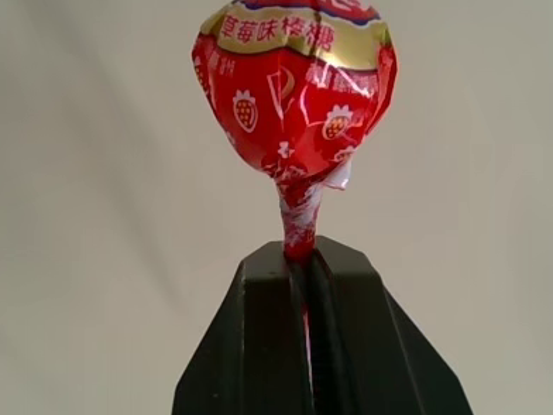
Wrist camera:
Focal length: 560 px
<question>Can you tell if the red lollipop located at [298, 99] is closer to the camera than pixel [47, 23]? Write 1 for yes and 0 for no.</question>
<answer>1</answer>
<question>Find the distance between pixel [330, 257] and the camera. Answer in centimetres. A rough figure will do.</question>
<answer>Its depth is about 9 centimetres.</answer>
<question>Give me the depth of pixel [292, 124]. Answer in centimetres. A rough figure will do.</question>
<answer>Roughly 8 centimetres.</answer>
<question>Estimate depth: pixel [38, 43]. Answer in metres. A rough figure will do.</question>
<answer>About 0.15 metres.</answer>
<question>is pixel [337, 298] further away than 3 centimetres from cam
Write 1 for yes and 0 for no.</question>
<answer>1</answer>
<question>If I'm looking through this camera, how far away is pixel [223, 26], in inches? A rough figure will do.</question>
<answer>Pixel [223, 26] sits about 3 inches away.</answer>
